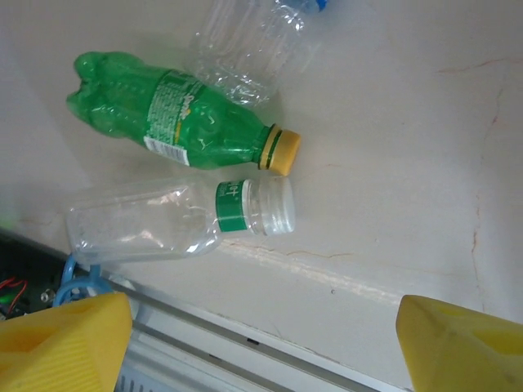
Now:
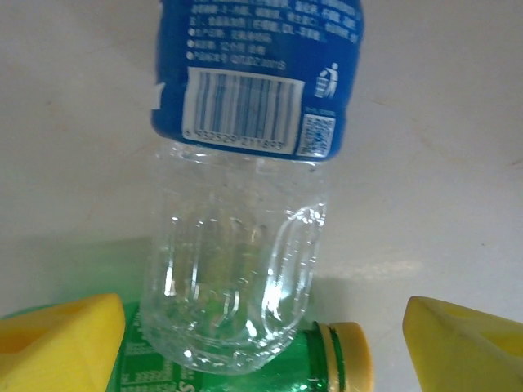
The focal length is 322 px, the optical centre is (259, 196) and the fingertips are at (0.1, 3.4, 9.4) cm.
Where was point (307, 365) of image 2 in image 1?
[257, 134]
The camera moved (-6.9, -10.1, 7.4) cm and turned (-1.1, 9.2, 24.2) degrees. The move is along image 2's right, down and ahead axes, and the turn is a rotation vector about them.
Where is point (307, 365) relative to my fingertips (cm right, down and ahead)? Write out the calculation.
Match in image 1: (257, 134)
Lens distortion: small
Without the rotation = (257, 134) rotated by (1.1, -9.2, -24.2) degrees = (179, 144)
Parallax in y = 144 - 365 = -221 px
Pixels from centre = 144 - 196 = -52 px
Depth = (focal length × move down - pixels from centre × move ahead) / parallax = (322 × (-10.1) - (-52) × 7.4) / (-221) = (-3252.2 - (-384.8)) / (-221) = -2867.4 / (-221) = 13.0 cm
Right of the camera = (x - centre x) × depth / focal length = (307 - 259) × 13.0 / 322 = 1.9 cm
Down from the camera = (y - centre y) × depth / focal length = (365 - 196) × 13.0 / 322 = 6.8 cm
From the fingertips = (right, down, depth) - fingertips = (1.9, 6.8, 13.0) - (0.1, 3.4, 9.4) = (1.8, 3.4, 3.6) cm
Would the fingertips close on that exact spot? no
